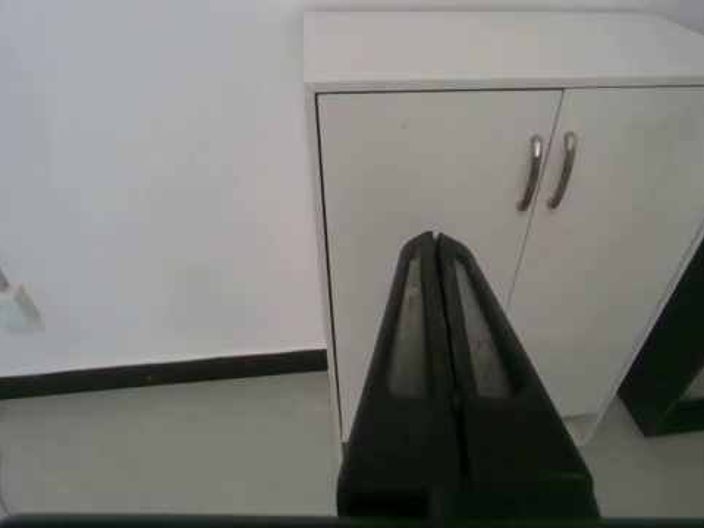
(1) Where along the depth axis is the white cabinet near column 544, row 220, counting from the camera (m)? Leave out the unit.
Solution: 0.546
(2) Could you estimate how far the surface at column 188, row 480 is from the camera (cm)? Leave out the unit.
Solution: 93.9
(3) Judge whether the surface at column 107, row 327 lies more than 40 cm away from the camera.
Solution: Yes.
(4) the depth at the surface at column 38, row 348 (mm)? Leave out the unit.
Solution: 998
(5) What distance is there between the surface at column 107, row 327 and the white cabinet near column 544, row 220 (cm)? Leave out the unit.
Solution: 84.0
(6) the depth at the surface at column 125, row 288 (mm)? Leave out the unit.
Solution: 917
